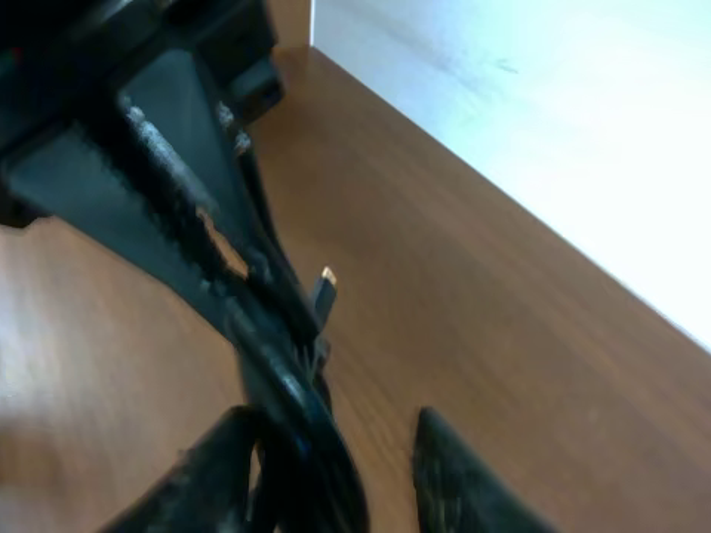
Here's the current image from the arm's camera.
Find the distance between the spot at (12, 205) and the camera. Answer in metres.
~0.12 m
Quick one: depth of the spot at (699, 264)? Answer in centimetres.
~57 cm
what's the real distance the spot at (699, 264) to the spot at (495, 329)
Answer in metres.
~0.25 m
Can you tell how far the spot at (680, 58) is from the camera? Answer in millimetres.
~515 mm
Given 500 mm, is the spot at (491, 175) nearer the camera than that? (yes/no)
No
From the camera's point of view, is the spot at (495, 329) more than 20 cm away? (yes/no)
Yes
